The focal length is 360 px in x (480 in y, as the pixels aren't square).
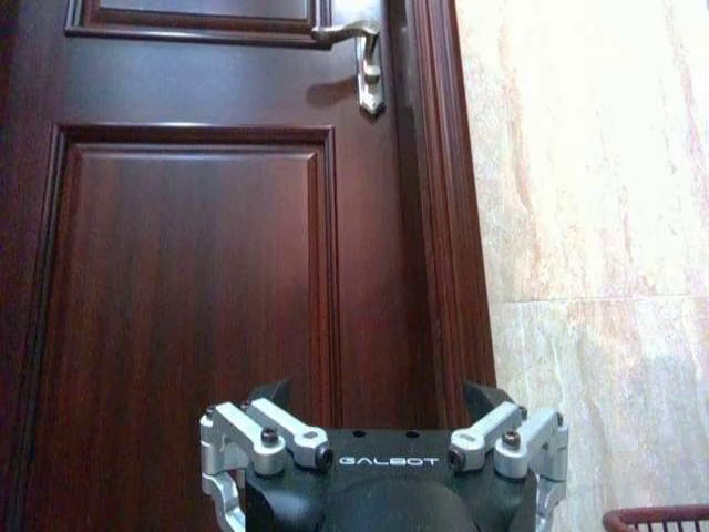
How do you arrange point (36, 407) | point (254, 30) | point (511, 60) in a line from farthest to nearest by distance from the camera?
point (254, 30)
point (511, 60)
point (36, 407)

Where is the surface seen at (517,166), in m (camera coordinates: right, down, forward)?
(0.246, -0.119, 0.560)

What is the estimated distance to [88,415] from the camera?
0.506 metres

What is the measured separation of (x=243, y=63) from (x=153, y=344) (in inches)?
15.33

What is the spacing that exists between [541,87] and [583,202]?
0.524 ft

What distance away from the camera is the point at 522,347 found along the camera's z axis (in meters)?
0.506

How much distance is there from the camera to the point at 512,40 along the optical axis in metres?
0.605

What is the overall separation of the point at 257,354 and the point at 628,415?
1.781 feet

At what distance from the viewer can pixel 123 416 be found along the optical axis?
512mm

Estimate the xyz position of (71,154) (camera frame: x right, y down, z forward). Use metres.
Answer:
(-0.468, -0.137, 0.571)

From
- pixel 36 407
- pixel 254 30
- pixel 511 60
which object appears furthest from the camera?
pixel 254 30

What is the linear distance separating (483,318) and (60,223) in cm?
64.6

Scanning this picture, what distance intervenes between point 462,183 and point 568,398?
0.892 ft

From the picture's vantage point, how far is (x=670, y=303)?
540mm

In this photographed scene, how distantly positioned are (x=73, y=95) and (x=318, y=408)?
0.558 meters

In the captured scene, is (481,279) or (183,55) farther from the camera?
(183,55)

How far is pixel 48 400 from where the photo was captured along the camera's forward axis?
502 millimetres

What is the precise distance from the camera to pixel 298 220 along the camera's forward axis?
600 millimetres

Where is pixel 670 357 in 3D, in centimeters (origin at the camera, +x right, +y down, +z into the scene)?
(45.6, 9.9, 52.3)

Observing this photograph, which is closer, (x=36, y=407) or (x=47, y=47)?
(x=36, y=407)

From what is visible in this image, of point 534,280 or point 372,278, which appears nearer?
point 534,280

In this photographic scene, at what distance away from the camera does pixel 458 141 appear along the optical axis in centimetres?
54.0

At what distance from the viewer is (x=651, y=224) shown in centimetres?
56.2
